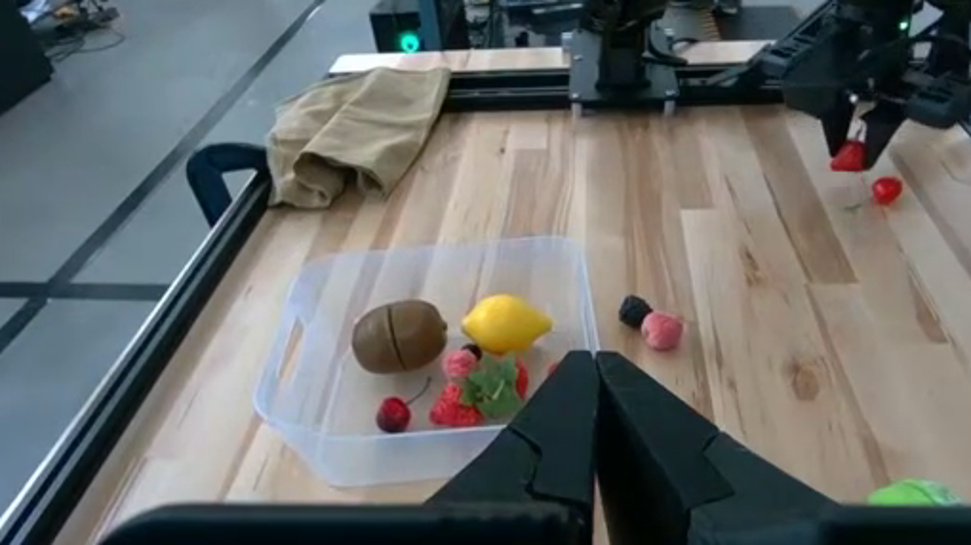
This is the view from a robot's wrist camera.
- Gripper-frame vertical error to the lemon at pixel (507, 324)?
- Go 4.8 inches down.
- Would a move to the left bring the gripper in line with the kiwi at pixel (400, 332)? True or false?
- True
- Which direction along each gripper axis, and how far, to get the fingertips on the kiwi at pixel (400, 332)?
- Move 4.4 inches left, 5.0 inches down and 11.4 inches forward.
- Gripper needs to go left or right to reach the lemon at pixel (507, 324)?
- Left, that's it.
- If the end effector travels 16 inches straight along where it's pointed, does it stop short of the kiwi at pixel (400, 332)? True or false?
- False
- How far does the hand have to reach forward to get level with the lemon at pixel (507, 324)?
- Close to 11.6 inches.
